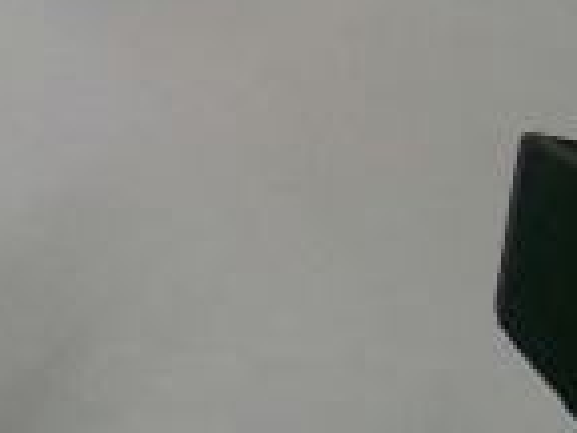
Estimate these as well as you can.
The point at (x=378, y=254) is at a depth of 21.9 centimeters.
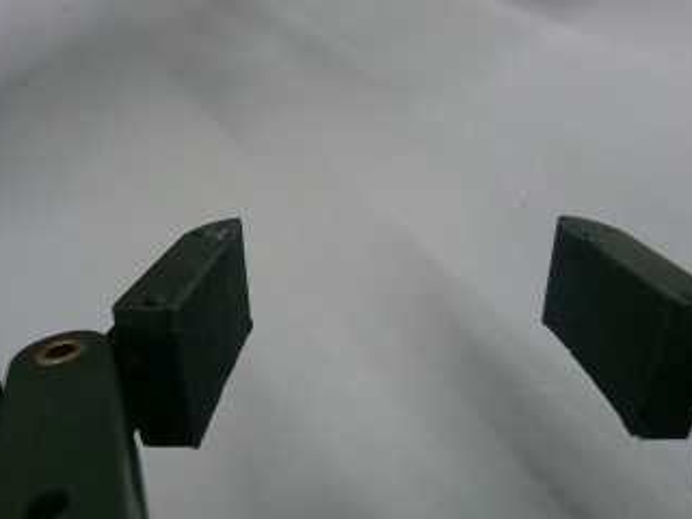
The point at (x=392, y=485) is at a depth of 13.1 centimeters.
